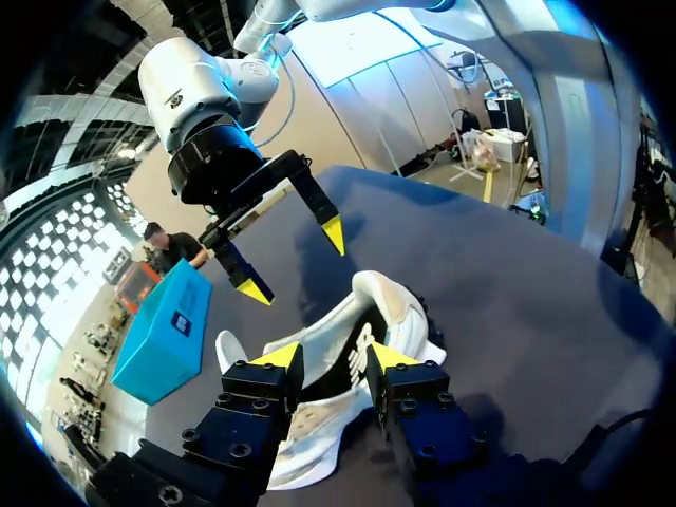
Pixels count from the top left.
Q1. Checking: how far is the surface at (334, 98) from the surface at (463, 254)? Roughly is fine.
A1. 2.0 meters

Q2. From where this photo was taken, how far away is the surface at (431, 139)? Roughly is fine.
A2. 2.1 meters

Q3. Compared with the surface at (470, 362), is the surface at (179, 151) closer to the camera?
A3. yep

